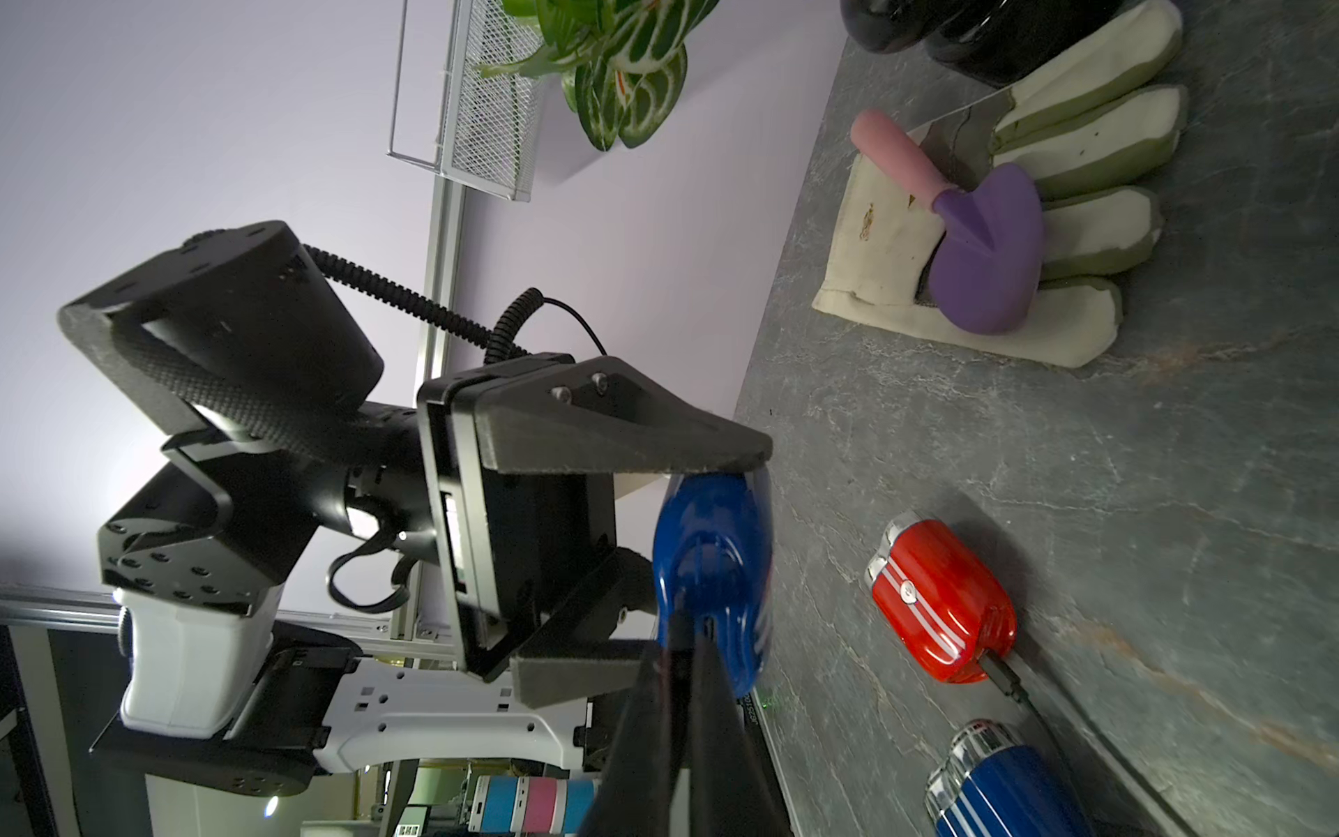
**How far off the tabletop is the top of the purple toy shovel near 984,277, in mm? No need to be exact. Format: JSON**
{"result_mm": 42}

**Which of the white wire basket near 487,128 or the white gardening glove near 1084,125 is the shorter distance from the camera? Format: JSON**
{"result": "white gardening glove"}

